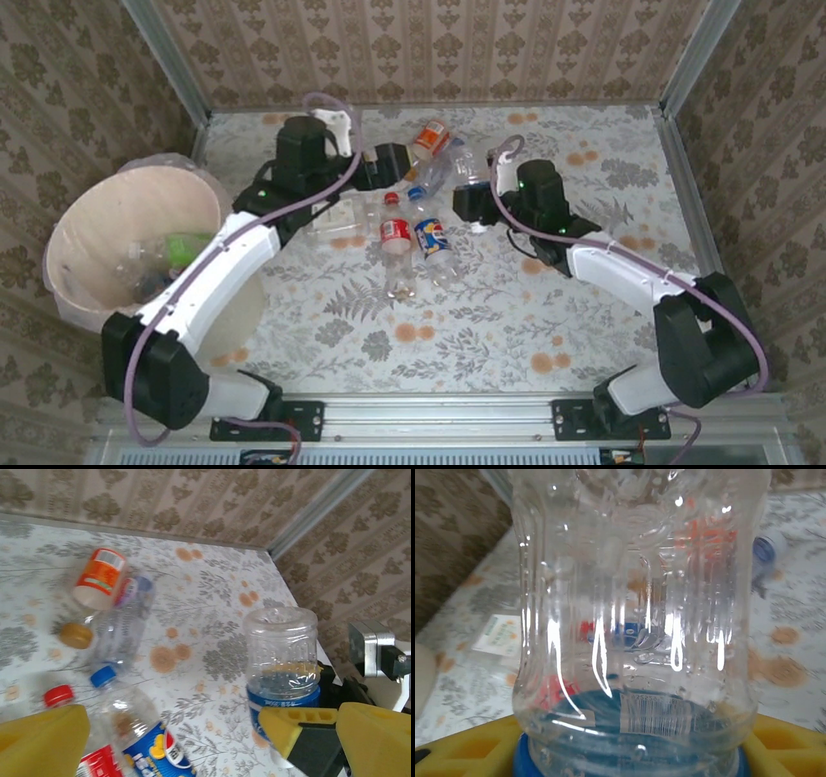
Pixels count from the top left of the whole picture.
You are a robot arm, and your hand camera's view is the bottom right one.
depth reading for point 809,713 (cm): 20.7
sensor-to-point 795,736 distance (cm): 6.7
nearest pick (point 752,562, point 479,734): point 479,734
